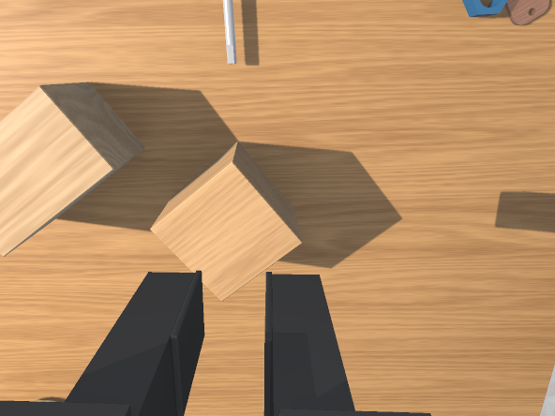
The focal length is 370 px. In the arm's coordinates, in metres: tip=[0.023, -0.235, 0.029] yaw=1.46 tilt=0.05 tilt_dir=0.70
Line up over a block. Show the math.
Block: pixel (229, 223)
Where the gripper would land: (243, 208)
Gap right in the image ≈ -0.008 m
Gap up in the image ≈ -0.008 m
Image right, in the arm's axes = (cos(yaw), sin(yaw)) = (cos(1.46), sin(1.46)) = (0.111, 0.994)
Image up, in the arm's axes = (-sin(yaw), cos(yaw)) = (-0.994, 0.111)
Move = gap right × image right + gap up × image up = -0.008 × (0.111, 0.994) + (-0.008) × (-0.994, 0.111) = (0.007, -0.009) m
Target = tip + move = (0.023, -0.235) + (0.007, -0.009) = (0.030, -0.244) m
Length of the move = √(0.007² + (-0.009)²) = 0.011 m
Lined up before moving (within 0.02 m)? 0.011 < 0.02, so yes
